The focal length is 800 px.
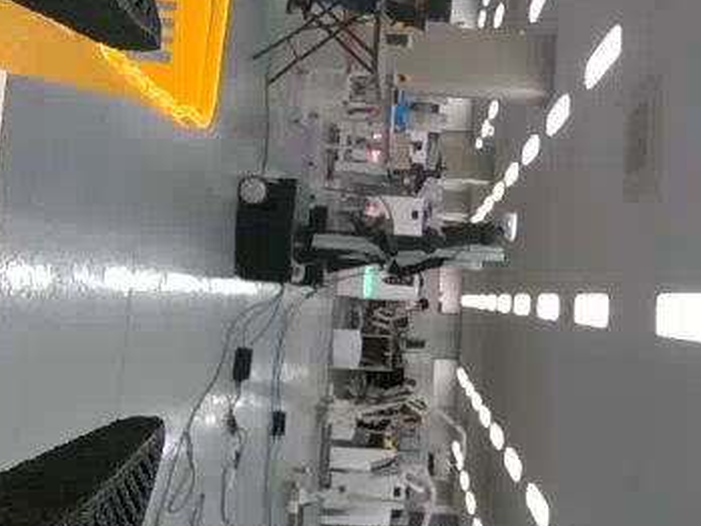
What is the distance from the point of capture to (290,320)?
6607 millimetres

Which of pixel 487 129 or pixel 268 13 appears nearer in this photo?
pixel 268 13

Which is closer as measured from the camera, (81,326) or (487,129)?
(81,326)

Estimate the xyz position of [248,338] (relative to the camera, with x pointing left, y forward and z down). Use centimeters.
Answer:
(62.2, 512.0, 46.8)

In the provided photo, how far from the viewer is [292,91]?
5.83 m

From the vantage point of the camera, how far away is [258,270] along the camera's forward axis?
4579 millimetres

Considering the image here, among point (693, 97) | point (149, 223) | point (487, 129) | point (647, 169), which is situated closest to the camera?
point (149, 223)

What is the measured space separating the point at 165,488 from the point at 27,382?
4.927 feet

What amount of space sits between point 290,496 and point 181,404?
369.2 cm

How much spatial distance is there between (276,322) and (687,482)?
10.044 ft

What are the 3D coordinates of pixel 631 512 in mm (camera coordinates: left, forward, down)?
(-1961, 5381, 1763)

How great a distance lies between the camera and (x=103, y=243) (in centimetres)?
276.7

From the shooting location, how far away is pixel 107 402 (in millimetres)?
2927

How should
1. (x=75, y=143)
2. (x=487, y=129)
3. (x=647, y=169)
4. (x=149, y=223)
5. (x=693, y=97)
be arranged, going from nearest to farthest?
(x=75, y=143) < (x=149, y=223) < (x=693, y=97) < (x=647, y=169) < (x=487, y=129)

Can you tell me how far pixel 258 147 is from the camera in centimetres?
496.0

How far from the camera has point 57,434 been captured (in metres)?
2.55

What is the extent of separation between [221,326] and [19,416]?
2134 mm

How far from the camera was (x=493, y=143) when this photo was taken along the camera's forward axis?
358.28 inches

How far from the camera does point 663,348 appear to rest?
4898 mm

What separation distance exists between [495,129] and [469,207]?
3.183ft

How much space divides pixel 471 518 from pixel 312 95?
5410 mm

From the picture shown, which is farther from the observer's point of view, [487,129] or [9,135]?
[487,129]

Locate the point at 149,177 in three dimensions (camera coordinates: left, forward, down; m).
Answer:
(0.753, 3.149, -0.329)
